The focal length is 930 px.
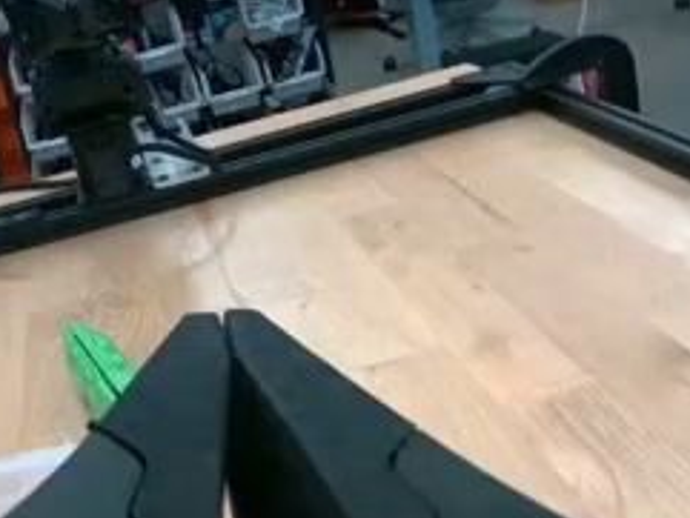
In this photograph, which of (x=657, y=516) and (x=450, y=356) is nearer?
(x=657, y=516)

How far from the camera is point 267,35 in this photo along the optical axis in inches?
81.82

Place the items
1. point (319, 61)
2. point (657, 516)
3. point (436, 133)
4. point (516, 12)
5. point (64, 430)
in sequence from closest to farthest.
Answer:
point (657, 516)
point (64, 430)
point (436, 133)
point (319, 61)
point (516, 12)

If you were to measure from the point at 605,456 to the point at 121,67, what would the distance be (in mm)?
458

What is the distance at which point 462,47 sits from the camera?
287.8cm

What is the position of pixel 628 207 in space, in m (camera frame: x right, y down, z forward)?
(0.162, -0.032, 0.604)

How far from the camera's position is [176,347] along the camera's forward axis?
9.4 centimetres

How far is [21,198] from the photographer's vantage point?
2.518 ft

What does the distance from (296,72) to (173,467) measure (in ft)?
6.976

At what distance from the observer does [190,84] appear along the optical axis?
2.051m

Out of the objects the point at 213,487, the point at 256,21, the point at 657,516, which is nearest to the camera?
the point at 213,487

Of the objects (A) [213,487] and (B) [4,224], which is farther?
(B) [4,224]

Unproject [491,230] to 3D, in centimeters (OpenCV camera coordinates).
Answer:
(8.5, -1.9, 60.7)

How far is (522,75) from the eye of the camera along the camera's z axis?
776 millimetres

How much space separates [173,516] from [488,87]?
76.4 cm

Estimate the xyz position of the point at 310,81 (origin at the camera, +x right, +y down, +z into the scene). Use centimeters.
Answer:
(-8.2, -40.4, 214.5)

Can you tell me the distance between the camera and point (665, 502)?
0.384 meters

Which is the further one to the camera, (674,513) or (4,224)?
(4,224)

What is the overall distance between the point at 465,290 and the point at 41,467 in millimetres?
264

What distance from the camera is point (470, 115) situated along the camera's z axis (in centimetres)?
77.1

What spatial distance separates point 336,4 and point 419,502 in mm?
3580

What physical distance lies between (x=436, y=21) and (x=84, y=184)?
6.968 ft

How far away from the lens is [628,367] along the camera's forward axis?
0.461 m
